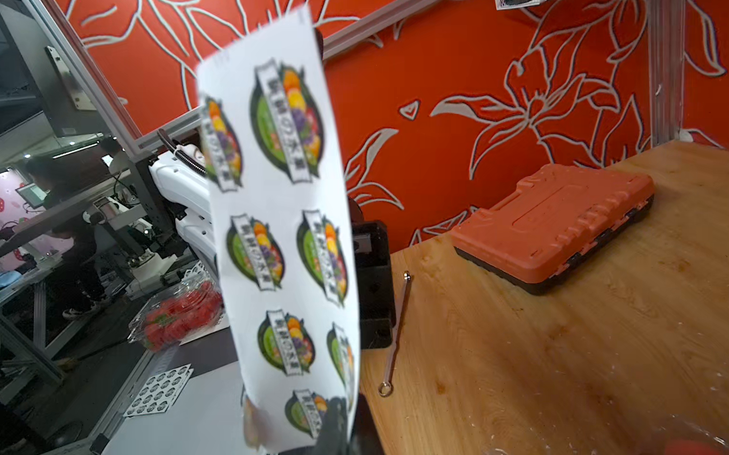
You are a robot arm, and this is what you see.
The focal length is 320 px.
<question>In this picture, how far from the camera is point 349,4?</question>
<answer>59.6 centimeters</answer>
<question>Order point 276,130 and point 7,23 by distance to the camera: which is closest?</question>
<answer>Point 276,130</answer>
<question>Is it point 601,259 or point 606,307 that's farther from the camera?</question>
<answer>Point 601,259</answer>
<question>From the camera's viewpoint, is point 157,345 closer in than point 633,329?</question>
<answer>No</answer>
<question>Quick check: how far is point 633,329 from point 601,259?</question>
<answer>13.0 centimeters</answer>
